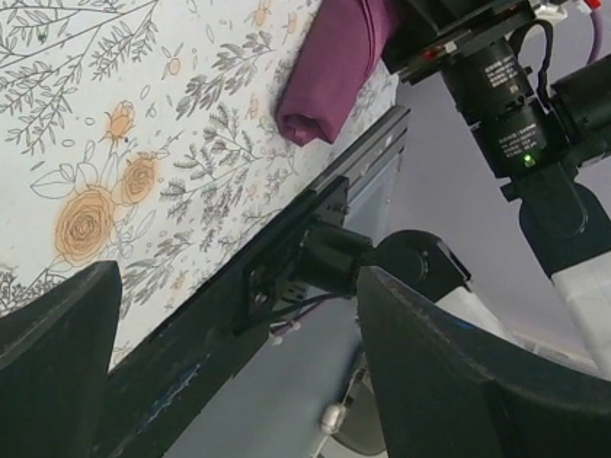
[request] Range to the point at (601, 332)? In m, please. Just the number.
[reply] 0.447
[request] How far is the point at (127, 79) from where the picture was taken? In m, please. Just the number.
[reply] 0.271
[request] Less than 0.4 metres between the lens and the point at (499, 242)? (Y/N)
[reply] N
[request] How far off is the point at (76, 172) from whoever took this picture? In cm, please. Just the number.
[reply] 25.9
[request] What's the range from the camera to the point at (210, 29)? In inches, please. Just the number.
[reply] 12.5
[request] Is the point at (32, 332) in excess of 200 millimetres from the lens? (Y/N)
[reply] N
